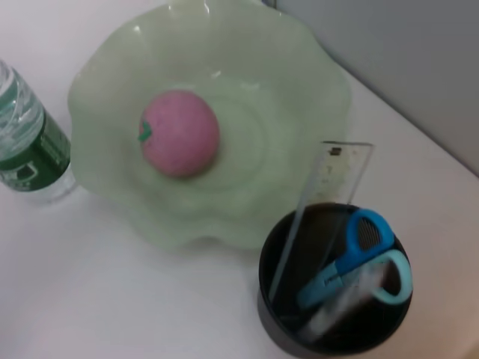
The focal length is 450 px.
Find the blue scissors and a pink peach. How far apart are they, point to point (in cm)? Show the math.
Blue scissors: at (359, 247), depth ≈ 26.3 cm
Pink peach: at (180, 134), depth ≈ 33.5 cm
Offset across the image ≈ 13.6 cm
Depth offset = 33.5 - 26.3 = 7.2 cm
Straight-line distance = sqrt(offset across the image^2 + depth offset^2) = sqrt(13.6^2 + 7.2^2) = 15.4 cm
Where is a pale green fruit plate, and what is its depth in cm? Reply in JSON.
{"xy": [299, 83], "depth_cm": 38.2}
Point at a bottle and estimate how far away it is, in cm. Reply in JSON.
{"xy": [26, 143], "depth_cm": 30.1}
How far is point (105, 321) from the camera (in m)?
0.34
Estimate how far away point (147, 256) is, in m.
0.35
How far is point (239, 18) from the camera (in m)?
0.39
